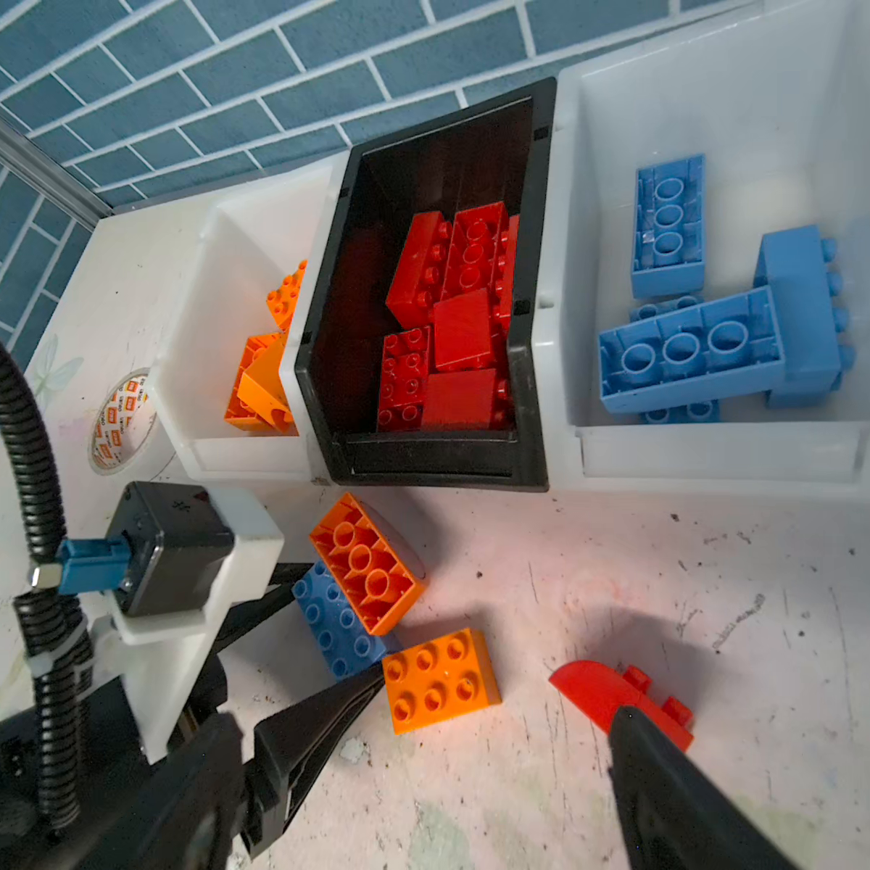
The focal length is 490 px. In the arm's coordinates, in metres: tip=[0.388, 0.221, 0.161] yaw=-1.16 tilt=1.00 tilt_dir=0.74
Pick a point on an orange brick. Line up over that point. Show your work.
Orange brick: pixel (441, 684)
Spot straight below the gripper: (566, 719)
Gap right in the image ≈ -0.051 m
Gap up in the image ≈ 0.013 m
Image right, in the arm's axes = (cos(yaw), sin(yaw)) = (cos(-1.16), sin(-1.16)) = (0.399, -0.917)
Image up, in the arm's axes = (-sin(yaw), cos(yaw)) = (0.917, 0.399)
Move = gap right × image right + gap up × image up = -0.051 × (0.399, -0.917) + 0.013 × (0.917, 0.399) = (-0.008, 0.052) m
New position = tip + move = (0.388, 0.221) + (-0.008, 0.052) = (0.380, 0.273) m
Length of the move = √((-0.008)² + 0.052²) = 0.053 m
Lined up already (within 0.02 m)? 0.053 ≥ 0.02, so no
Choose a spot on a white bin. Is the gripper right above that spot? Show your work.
White bin: pixel (779, 88)
Spot straight below the gripper: (566, 719)
Gap right in the image ≈ 0.134 m
Gap up in the image ≈ 0.236 m
Image right, in the arm's axes = (cos(yaw), sin(yaw)) = (cos(-1.16), sin(-1.16)) = (0.399, -0.917)
Image up, in the arm's axes = (-sin(yaw), cos(yaw)) = (0.917, 0.399)
Move = gap right × image right + gap up × image up = 0.134 × (0.399, -0.917) + 0.236 × (0.917, 0.399) = (0.270, -0.029) m
New position = tip + move = (0.388, 0.221) + (0.270, -0.029) = (0.658, 0.192) m
Length of the move = √(0.270² + (-0.029)²) = 0.272 m
Lined up (within 0.02 m)? 0.272 ≥ 0.02, so no
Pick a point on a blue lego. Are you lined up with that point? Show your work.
Blue lego: pixel (668, 206)
Spot straight below the gripper: (566, 719)
Gap right in the image ≈ 0.085 m
Gap up in the image ≈ 0.215 m
Image right, in the arm's axes = (cos(yaw), sin(yaw)) = (cos(-1.16), sin(-1.16)) = (0.399, -0.917)
Image up, in the arm's axes = (-sin(yaw), cos(yaw)) = (0.917, 0.399)
Move = gap right × image right + gap up × image up = 0.085 × (0.399, -0.917) + 0.215 × (0.917, 0.399) = (0.231, 0.008) m
New position = tip + move = (0.388, 0.221) + (0.231, 0.008) = (0.619, 0.229) m
Length of the move = √(0.231² + 0.008²) = 0.231 m
Lined up (within 0.02 m)? 0.231 ≥ 0.02, so no
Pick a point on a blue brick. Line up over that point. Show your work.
Blue brick: pixel (480, 46)
Spot straight below the gripper: (566, 719)
Gap right in the image ≈ 0.001 m
Gap up in the image ≈ 0.404 m
Image right, in the arm's axes = (cos(yaw), sin(yaw)) = (cos(-1.16), sin(-1.16)) = (0.399, -0.917)
Image up, in the arm's axes = (-sin(yaw), cos(yaw)) = (0.917, 0.399)
Move = gap right × image right + gap up × image up = 0.001 × (0.399, -0.917) + 0.404 × (0.917, 0.399) = (0.371, 0.160) m
New position = tip + move = (0.388, 0.221) + (0.371, 0.160) = (0.759, 0.381) m
Length of the move = √(0.371² + 0.160²) = 0.404 m
Lined up already (within 0.02 m)? 0.404 ≥ 0.02, so no
